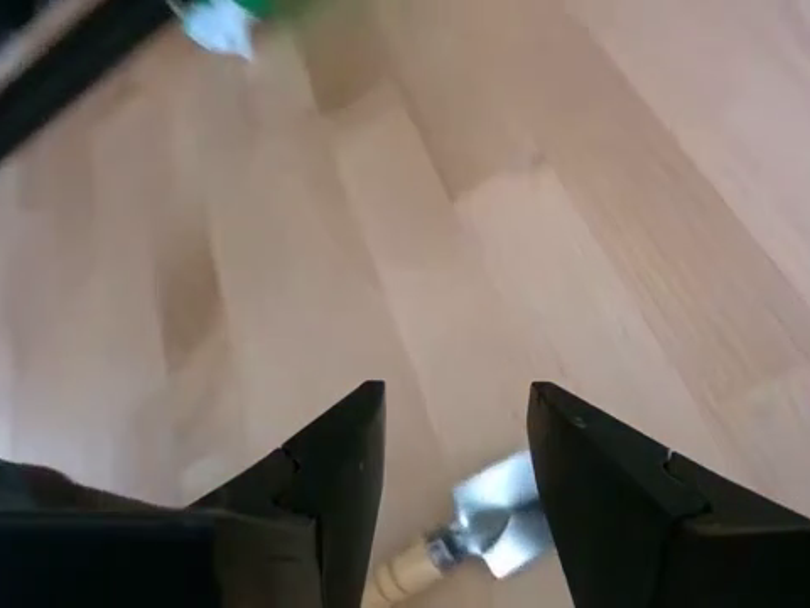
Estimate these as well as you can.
sideways offset of the wooden-handled trowel from fingertips: Right: 1.0 inches
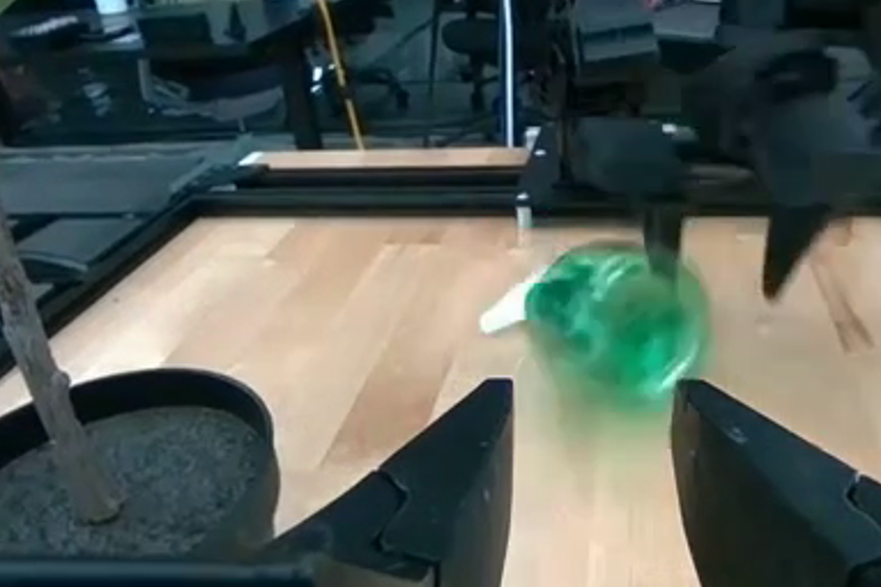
sideways offset of the black plant pot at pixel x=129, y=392 from fingertips: Left: 6.6 inches
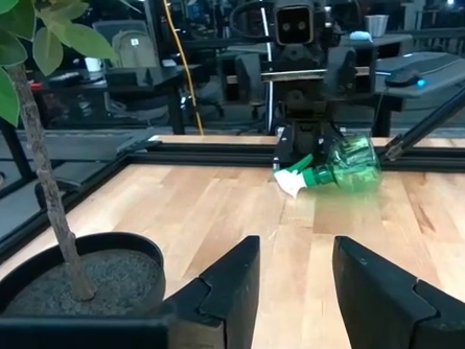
sideways offset of the translucent green spray bottle from fingertips: Right: 4.9 inches
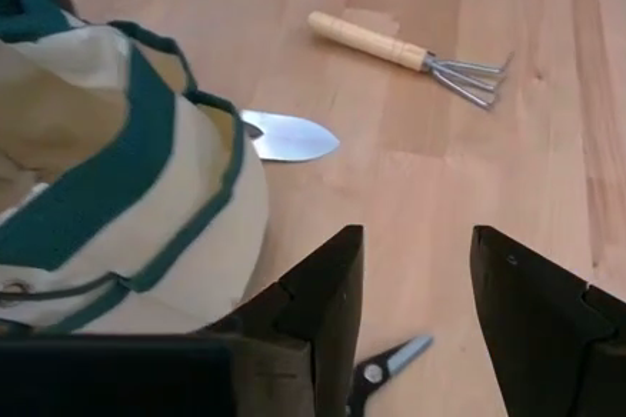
sideways offset of the wooden-handled hand fork from fingertips: Right: 2.1 inches
